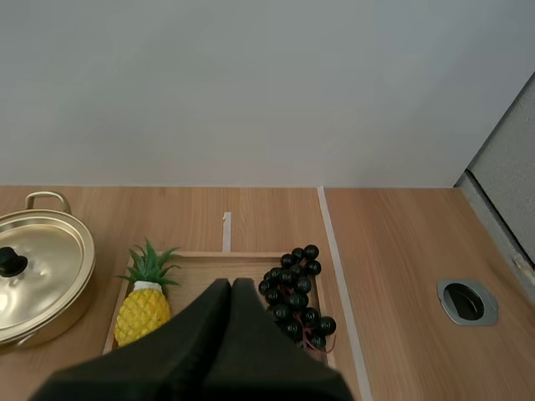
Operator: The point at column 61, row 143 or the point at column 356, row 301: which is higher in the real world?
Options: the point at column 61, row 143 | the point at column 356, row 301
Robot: the point at column 61, row 143
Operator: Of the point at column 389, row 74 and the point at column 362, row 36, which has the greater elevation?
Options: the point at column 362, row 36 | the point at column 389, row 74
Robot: the point at column 362, row 36
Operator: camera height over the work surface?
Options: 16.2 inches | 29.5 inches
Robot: 16.2 inches
